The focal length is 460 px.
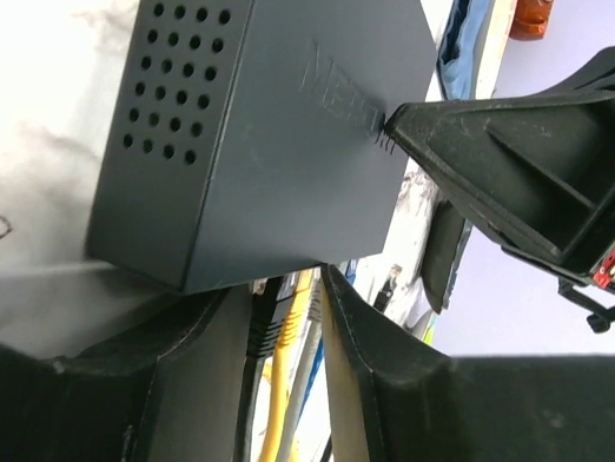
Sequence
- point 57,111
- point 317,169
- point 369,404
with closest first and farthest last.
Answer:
point 369,404 → point 57,111 → point 317,169

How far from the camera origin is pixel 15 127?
0.071 meters

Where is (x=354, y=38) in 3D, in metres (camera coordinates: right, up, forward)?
(0.012, 0.051, 0.120)

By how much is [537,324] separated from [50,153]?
0.756m

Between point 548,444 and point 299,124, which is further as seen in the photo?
point 299,124

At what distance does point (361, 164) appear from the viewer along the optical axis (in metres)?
0.156

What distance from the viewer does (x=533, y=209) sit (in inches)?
7.00

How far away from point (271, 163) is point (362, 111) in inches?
2.10

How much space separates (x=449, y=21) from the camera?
1.094 ft

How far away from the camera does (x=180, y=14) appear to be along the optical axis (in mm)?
83

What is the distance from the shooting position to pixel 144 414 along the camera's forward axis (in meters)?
0.062

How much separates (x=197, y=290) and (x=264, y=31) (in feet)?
0.164

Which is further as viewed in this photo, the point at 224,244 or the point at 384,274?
the point at 384,274

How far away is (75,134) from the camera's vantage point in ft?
0.266

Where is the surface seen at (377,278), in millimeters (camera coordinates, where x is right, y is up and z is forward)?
(54, -37, 359)

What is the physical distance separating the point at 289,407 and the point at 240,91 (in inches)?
6.36

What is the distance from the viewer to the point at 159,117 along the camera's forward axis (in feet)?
0.275

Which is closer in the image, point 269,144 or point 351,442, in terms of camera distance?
point 351,442

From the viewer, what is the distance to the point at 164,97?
85 millimetres

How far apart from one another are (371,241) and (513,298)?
1.980ft

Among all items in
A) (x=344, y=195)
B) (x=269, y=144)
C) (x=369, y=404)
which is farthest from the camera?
(x=344, y=195)

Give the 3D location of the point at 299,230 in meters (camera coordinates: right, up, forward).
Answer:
(-0.002, 0.000, 0.125)

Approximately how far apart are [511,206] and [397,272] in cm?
26.4
